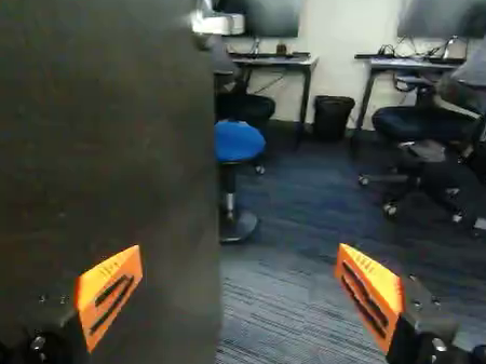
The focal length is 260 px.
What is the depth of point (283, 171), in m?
2.080
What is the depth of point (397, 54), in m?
2.202
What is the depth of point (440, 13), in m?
1.876
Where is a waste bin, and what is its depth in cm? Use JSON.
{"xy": [333, 117], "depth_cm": 247.4}
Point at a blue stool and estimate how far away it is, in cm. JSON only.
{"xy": [238, 143], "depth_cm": 111.4}
